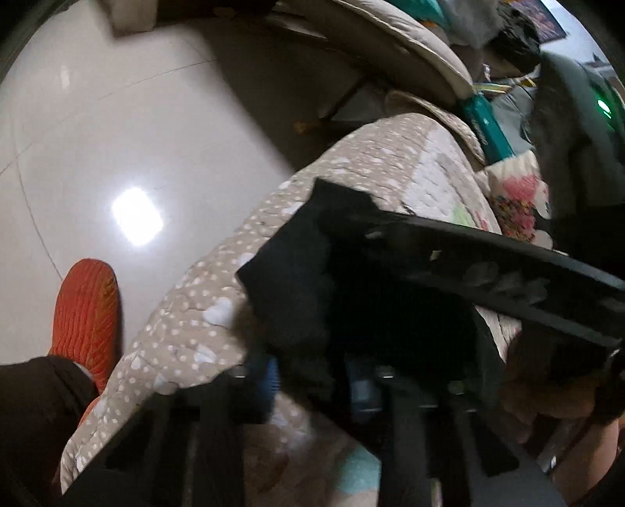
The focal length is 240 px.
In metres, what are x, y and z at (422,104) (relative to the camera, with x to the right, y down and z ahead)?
(0.204, -0.290, 0.336)

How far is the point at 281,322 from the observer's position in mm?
102

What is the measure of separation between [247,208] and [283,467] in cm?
47.3

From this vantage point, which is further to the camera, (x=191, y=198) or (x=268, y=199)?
(x=191, y=198)

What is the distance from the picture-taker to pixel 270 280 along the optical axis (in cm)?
10.5

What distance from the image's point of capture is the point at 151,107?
1.219 feet

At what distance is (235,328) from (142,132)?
1.665 feet

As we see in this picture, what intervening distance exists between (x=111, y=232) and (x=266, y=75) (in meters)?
0.654

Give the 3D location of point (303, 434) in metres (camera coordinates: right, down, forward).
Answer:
(-0.004, 0.090, 0.102)

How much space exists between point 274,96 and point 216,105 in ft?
0.668

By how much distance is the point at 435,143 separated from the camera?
0.295 metres

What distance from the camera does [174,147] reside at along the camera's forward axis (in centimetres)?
40.4

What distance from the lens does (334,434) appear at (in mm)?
109

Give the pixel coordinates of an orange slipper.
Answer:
[86, 316]

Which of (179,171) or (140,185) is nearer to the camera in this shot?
(140,185)

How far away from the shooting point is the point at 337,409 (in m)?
0.106

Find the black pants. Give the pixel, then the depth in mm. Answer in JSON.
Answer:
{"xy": [297, 281], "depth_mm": 106}

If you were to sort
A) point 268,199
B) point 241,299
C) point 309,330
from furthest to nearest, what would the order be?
point 268,199, point 241,299, point 309,330

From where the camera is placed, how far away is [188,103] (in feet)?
1.412
